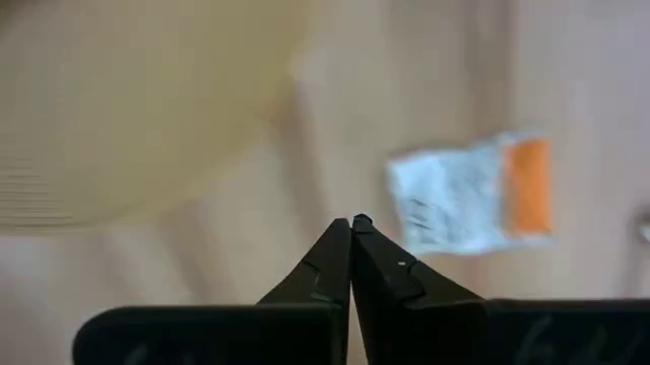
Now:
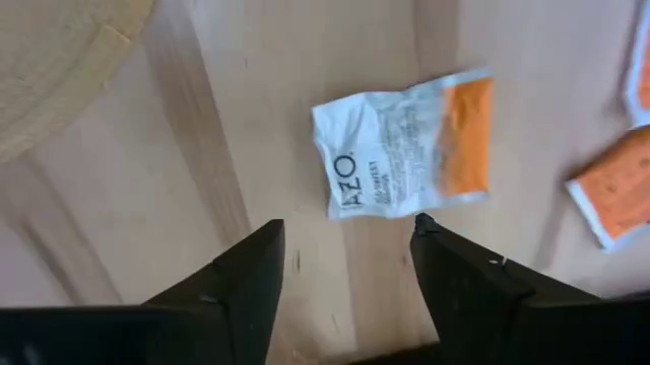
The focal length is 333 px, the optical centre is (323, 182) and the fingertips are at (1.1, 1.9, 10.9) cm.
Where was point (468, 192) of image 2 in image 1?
[532, 231]
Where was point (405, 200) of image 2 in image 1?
[471, 239]
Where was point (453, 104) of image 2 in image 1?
[511, 159]
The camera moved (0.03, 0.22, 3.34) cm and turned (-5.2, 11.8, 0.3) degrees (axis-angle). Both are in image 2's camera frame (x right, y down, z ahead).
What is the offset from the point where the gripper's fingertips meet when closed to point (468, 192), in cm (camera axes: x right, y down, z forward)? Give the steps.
In image 1: (532, 231)
Lens distortion: small
Corrected for the turn = (532, 231) rotated by (5.2, -11.8, -0.3) degrees = (445, 196)
Disparity in x = 445 − 468 = -23 px
Pixels from centre = 445 − 323 = 122 px
Depth = (focal length × move right − pixels from centre × move ahead) ÷ disparity = (333 × 0.03 − 122 × 3.34) ÷ (-23) = (9.99 − 407.48) ÷ (-23) = -397.49 ÷ (-23) = 17.3 cm
Right of the camera = (x − centre x) × depth ÷ focal length = (468 − 323) × 17.3 ÷ 333 = 7.5 cm
Down from the camera = (y − centre y) × depth ÷ focal length = (192 − 182) × 17.3 ÷ 333 = 0.5 cm
Offset = (right, down, depth) − fingertips = (7.5, 0.5, 17.3) − (1.1, 1.9, 10.9) = (6.4, -1.4, 6.4) cm
Between the fingers? no
